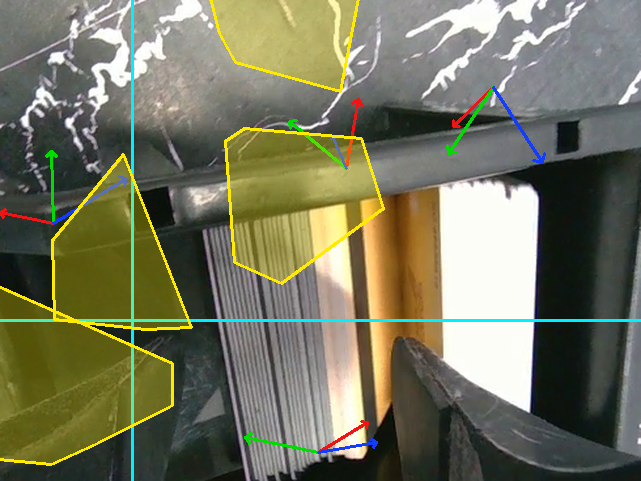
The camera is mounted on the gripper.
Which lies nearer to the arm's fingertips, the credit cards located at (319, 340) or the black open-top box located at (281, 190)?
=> Closer one's the credit cards.
